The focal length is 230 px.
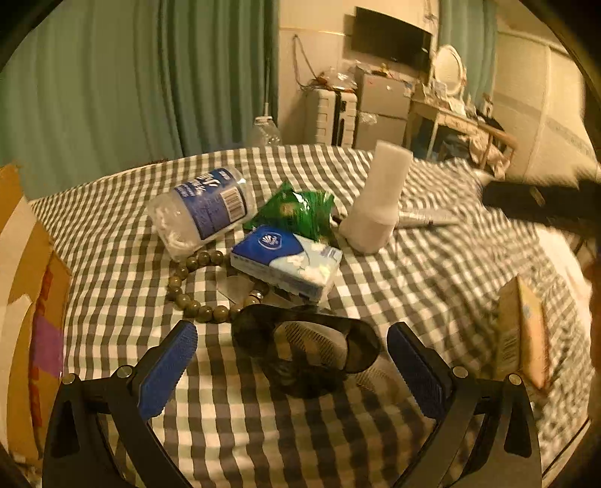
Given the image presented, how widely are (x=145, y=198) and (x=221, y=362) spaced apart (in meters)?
0.247

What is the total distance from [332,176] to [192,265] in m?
0.216

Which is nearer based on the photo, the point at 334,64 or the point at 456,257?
the point at 456,257

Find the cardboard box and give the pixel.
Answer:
[26,300]

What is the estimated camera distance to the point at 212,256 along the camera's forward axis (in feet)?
0.641

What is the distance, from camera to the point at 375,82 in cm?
112.6

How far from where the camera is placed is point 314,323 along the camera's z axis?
0.113 meters

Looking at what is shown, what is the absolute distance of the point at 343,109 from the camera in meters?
1.241

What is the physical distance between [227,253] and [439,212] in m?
0.254

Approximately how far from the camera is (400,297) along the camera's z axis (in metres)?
0.176

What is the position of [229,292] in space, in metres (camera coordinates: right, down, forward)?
(-0.049, 0.029, 0.178)

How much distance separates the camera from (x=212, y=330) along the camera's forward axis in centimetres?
15.5

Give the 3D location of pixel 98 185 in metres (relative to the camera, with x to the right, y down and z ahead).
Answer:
(-0.330, -0.122, 0.279)

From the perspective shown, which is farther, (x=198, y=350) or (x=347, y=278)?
(x=347, y=278)

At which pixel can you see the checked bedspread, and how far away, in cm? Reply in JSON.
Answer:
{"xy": [431, 285], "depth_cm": 18.0}

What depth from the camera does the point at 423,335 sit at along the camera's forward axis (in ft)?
0.486

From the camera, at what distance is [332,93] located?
3.833 feet

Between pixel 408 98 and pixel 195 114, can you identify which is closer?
pixel 408 98

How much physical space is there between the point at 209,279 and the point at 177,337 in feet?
0.338

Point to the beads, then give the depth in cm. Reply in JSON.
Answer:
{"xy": [193, 304], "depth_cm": 16.5}

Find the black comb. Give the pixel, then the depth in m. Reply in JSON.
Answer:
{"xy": [296, 316], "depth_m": 0.115}
